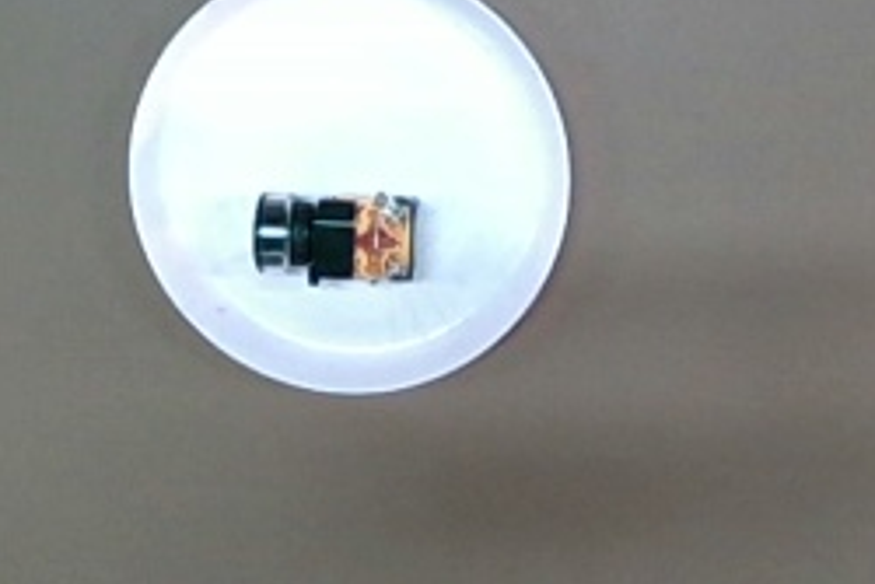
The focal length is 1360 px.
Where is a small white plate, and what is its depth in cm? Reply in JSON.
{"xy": [337, 75], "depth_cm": 57.7}
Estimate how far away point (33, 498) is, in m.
0.609
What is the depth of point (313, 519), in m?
0.609
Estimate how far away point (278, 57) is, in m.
0.575
